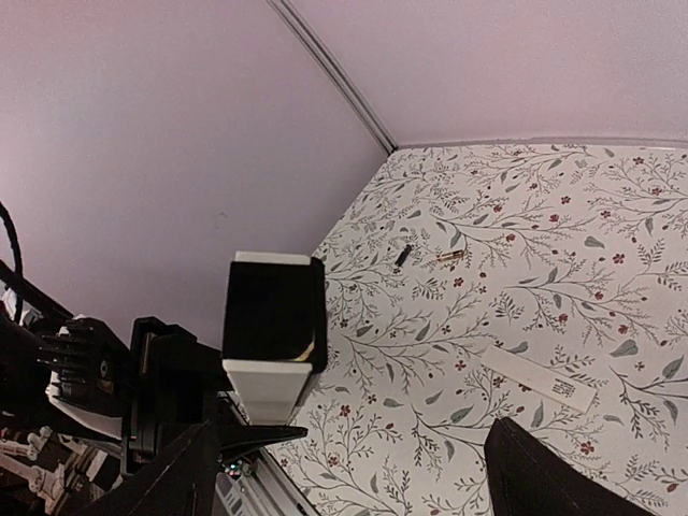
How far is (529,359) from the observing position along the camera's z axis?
0.379m

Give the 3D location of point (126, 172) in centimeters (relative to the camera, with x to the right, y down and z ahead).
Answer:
(-42.7, -16.2, 61.5)

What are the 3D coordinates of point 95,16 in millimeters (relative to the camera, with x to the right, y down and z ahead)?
(-498, -475, 502)

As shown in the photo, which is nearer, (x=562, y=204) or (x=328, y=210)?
(x=562, y=204)

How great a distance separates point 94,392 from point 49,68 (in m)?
0.716

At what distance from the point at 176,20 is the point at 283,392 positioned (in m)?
0.806

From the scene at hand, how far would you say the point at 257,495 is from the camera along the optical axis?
47.0 cm

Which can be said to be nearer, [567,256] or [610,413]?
[610,413]

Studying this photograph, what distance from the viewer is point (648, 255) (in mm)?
346

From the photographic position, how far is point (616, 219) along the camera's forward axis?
406mm

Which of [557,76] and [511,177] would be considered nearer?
[557,76]

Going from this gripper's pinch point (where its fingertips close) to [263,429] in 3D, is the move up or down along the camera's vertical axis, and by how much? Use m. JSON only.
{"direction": "down", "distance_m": 0.036}

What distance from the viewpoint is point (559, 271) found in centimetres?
42.4

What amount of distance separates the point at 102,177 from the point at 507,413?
2.492ft

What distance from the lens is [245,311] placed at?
8.2cm

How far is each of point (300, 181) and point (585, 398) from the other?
0.719 metres

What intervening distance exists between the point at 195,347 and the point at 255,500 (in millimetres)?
420

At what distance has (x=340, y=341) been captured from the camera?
595 mm

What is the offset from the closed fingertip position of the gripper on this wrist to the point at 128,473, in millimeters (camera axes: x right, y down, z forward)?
(-118, 64, 56)

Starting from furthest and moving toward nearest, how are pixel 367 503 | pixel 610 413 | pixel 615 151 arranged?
pixel 615 151 → pixel 367 503 → pixel 610 413

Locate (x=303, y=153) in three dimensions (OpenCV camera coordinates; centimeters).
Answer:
(-9.8, -24.1, 83.6)

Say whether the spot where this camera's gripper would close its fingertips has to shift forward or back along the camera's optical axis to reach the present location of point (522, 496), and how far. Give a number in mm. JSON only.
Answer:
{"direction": "back", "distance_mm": 21}

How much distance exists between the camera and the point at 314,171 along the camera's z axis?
859 mm

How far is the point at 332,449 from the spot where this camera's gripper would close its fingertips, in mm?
425

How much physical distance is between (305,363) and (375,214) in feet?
2.328

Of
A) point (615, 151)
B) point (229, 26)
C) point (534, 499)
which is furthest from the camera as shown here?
point (229, 26)

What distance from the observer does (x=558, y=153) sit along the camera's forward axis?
55.2cm
